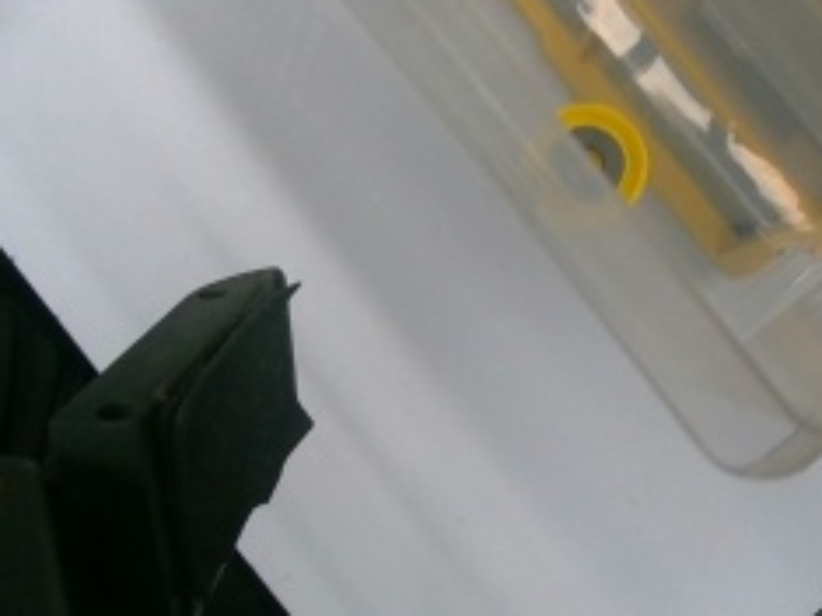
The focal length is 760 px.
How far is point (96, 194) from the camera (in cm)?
39.0
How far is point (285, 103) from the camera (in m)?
0.399
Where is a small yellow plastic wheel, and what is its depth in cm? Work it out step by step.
Pixel: (599, 127)
Endpoints: (582, 106), (645, 181)
Size in the image = sqrt((645 - 582)^2 + (181 - 106)^2) = 98 px
Actual size ≈ 4.9 cm
Depth = focal length * actual size / size in the image = 760 * 4.9 / 98 = 38.0 cm
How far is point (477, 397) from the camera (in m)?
0.398
